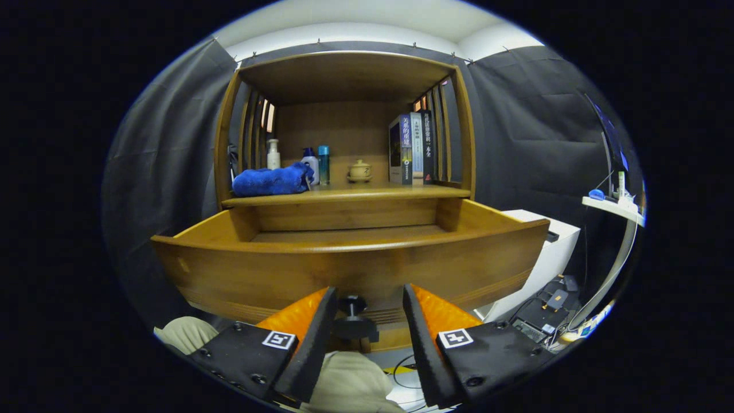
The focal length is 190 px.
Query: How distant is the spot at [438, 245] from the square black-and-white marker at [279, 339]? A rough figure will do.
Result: 14 cm
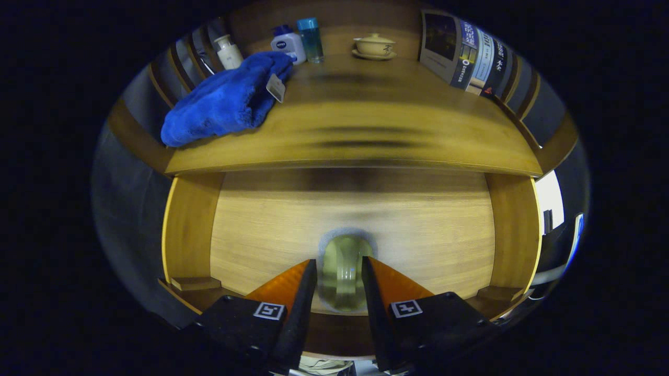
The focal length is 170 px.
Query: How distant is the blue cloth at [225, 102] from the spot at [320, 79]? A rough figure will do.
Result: 15 cm
